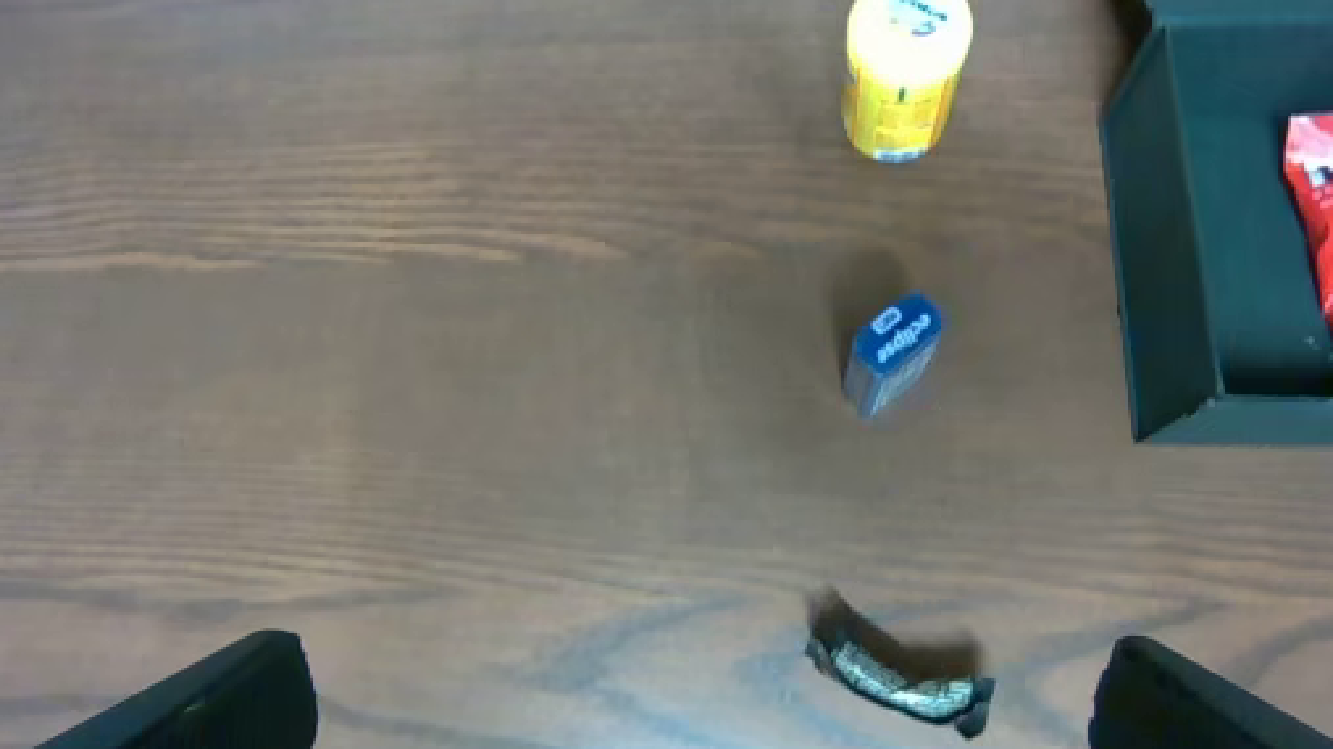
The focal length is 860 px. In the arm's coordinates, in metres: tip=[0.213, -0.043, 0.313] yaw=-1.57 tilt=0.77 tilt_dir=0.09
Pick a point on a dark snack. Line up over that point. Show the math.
Dark snack: at (855, 653)
Spot straight below the gripper: (753, 661)
Offset right in the picture ≈ 0.045 m
Offset up in the picture ≈ 0.004 m
Picture right, in the arm's axes = (cos(yaw), sin(yaw)) = (cos(-1.57), sin(-1.57)) = (0.001, -1.000)
Picture up, in the arm's axes = (-sin(yaw), cos(yaw)) = (1.000, 0.001)
Move = offset right · picture right + offset up · picture up = 0.045 · (0.001, -1.000) + 0.004 · (1.000, 0.001) = (0.004, -0.045) m
Goal = tip + move = (0.213, -0.043) + (0.004, -0.045) = (0.217, -0.088) m
Length of the move = √(0.004² + (-0.045)²) = 0.045 m
Lined up before moving (within 0.02 m)? 0.045 ≥ 0.02, so no
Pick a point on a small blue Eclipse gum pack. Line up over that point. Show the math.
Small blue Eclipse gum pack: at (895, 342)
Spot straight below the gripper: (753, 661)
Offset right in the picture ≈ 0.063 m
Offset up in the picture ≈ 0.128 m
Picture right, in the arm's axes = (cos(yaw), sin(yaw)) = (cos(-1.57), sin(-1.57)) = (0.001, -1.000)
Picture up, in the arm's axes = (-sin(yaw), cos(yaw)) = (1.000, 0.001)
Move = offset right · picture right + offset up · picture up = 0.063 · (0.001, -1.000) + 0.128 · (1.000, 0.001) = (0.128, -0.063) m
Goal = tip + move = (0.213, -0.043) + (0.128, -0.063) = (0.341, -0.106) m
Length of the move = √(0.128² + (-0.063)²) = 0.143 m
Lined up before moving (within 0.02 m)? 0.143 ≥ 0.02, so no
